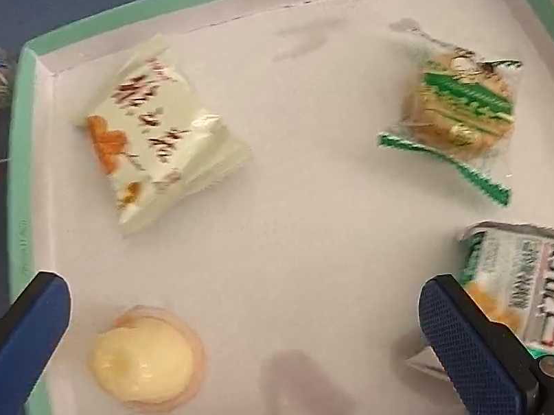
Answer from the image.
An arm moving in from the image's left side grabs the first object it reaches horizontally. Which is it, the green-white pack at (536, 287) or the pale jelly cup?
The pale jelly cup.
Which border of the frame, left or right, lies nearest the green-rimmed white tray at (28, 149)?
Left.
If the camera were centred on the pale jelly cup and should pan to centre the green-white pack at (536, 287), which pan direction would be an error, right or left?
Left.
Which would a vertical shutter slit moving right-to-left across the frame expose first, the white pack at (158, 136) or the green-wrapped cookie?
The green-wrapped cookie.
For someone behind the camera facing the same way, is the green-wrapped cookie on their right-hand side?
Yes.
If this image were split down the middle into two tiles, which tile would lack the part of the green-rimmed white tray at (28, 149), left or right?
Right.
